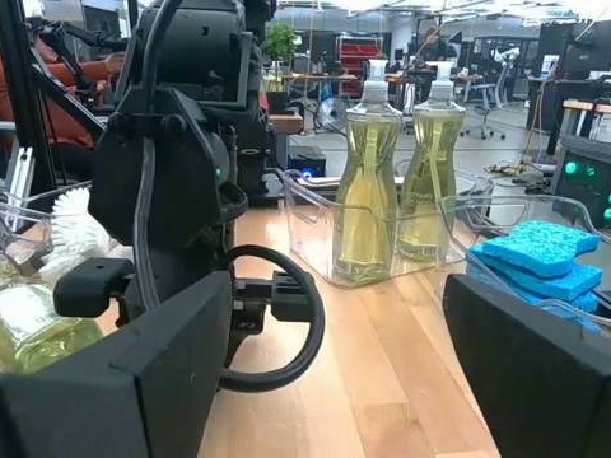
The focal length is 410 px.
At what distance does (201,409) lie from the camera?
8.4cm

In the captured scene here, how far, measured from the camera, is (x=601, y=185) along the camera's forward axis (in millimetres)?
2830

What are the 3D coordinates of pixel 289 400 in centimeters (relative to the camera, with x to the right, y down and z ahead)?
(-1.3, 14.0, 33.6)

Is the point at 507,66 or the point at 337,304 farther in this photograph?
the point at 507,66

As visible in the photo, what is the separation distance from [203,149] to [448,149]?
15.55 inches

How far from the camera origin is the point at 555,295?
0.367 metres

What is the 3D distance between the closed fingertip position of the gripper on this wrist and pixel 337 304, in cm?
37.1

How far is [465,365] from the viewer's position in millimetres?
96

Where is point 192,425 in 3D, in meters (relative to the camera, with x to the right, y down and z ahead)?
(-0.022, 0.038, 0.079)

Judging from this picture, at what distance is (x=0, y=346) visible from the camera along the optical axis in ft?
0.927

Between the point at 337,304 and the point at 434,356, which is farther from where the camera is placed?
the point at 337,304

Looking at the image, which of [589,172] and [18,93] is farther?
[589,172]

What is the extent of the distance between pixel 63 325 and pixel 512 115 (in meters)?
4.931

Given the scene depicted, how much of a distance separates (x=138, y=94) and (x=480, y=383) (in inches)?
7.77

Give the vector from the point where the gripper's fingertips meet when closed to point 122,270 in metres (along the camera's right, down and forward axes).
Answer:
(-0.124, 0.007, 0.149)

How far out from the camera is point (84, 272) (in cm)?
24.9

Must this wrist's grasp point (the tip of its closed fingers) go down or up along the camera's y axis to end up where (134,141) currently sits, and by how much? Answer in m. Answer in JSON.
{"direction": "up", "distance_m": 0.063}

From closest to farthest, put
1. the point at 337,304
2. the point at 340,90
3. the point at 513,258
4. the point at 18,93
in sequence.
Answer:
the point at 513,258, the point at 337,304, the point at 18,93, the point at 340,90

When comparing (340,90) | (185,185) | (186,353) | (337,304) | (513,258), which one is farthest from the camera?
(340,90)

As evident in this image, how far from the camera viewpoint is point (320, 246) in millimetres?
526

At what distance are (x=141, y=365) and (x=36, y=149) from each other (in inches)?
30.71

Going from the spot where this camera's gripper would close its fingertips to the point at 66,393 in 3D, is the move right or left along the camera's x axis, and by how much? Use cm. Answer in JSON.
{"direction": "left", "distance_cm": 3.5}

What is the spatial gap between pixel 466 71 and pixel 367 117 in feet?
14.634

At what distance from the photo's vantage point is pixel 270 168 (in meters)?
0.806

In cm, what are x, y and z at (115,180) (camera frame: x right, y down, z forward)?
(-9.8, -2.5, 21.1)

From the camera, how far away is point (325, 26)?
393.3 cm

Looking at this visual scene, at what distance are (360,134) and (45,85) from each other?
540 millimetres
